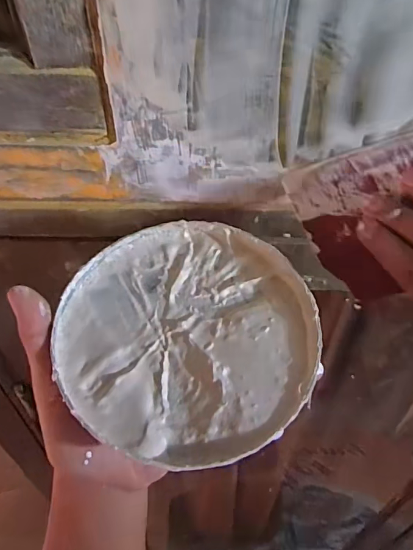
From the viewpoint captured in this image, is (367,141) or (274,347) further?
(367,141)

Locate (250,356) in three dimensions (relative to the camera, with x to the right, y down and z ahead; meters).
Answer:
(0.025, 0.046, 0.245)

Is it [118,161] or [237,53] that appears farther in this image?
[118,161]

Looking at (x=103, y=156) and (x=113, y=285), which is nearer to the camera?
(x=113, y=285)

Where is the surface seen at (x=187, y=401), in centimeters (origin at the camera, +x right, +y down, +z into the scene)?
(-1.0, 6.9, 23.5)

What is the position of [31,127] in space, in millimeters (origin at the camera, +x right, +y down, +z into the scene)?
(-121, -102, 297)

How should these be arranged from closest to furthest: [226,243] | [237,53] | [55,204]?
1. [237,53]
2. [226,243]
3. [55,204]

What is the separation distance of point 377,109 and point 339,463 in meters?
1.994

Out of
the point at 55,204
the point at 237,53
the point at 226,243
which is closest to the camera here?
the point at 237,53

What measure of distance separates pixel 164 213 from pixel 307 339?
6.35 inches

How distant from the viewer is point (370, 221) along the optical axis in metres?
0.271

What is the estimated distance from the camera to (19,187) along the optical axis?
328mm

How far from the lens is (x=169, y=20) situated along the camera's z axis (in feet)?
0.809

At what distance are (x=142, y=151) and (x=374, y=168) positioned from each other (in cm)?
16.0

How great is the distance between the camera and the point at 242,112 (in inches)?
11.19

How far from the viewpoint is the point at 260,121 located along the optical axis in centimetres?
28.9

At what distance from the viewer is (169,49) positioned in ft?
0.845

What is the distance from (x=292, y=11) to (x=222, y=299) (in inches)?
6.69

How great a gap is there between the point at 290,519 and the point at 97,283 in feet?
6.738

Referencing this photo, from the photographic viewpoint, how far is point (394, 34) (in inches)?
9.76

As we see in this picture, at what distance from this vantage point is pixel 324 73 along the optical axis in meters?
0.265

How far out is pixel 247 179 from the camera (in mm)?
322

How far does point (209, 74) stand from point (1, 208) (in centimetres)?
19.5
